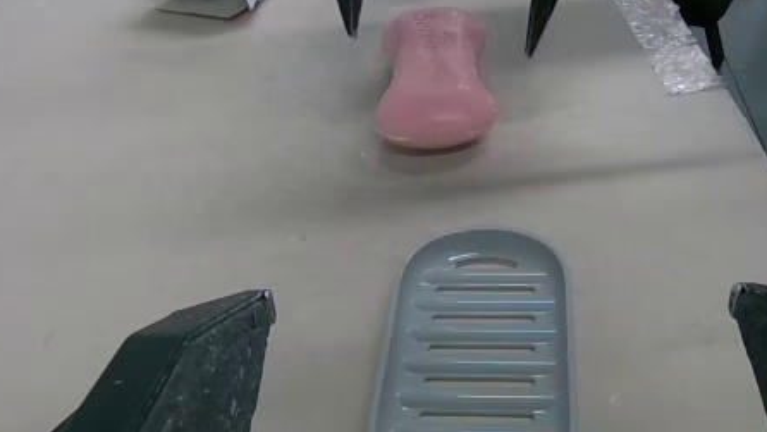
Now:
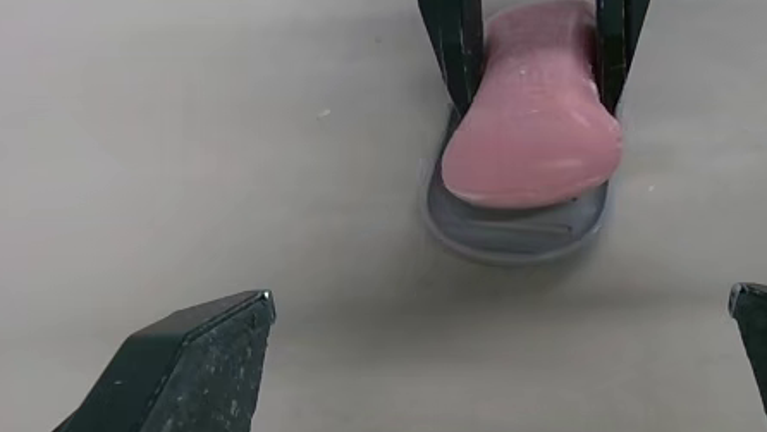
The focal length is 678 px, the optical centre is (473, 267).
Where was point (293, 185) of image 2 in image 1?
hidden
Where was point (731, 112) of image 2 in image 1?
[677, 302]
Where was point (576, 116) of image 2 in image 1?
moved
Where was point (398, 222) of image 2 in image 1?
out of view
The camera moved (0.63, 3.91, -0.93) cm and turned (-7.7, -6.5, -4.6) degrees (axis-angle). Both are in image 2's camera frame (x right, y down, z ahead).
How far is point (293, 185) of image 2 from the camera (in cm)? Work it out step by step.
Match in image 1: hidden, so can't triangulate
Depth ≈ 21.6 cm
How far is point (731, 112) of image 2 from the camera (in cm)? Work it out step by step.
Match in image 1: (677, 302)
Lens distortion: small
Corrected for the turn = (677, 302) rotated by (7.7, 6.5, 4.6) degrees = (764, 230)
Shift in y = 230 − 112 = 118 px
Pixels from centre = 230 − 267 = -37 px
Depth = (focal length × move down − pixels from centre × move ahead) / shift = (678 × 3.91 − (-37) × (-0.93)) / 118 = (2650.98 − 34.41) / 118 = 2616.57 / 118 = 22.2 cm
